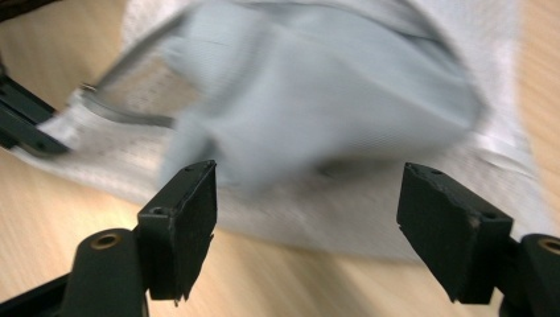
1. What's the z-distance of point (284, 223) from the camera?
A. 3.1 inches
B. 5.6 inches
B. 5.6 inches
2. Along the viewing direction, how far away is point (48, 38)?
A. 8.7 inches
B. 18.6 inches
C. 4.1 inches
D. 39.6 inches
A. 8.7 inches
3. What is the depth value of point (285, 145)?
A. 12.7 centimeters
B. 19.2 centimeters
A. 12.7 centimeters
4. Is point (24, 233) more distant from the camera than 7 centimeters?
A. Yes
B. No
A. Yes
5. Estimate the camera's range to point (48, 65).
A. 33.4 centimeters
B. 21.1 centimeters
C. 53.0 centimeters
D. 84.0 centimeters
B. 21.1 centimeters
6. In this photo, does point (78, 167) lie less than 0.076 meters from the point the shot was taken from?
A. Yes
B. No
B. No
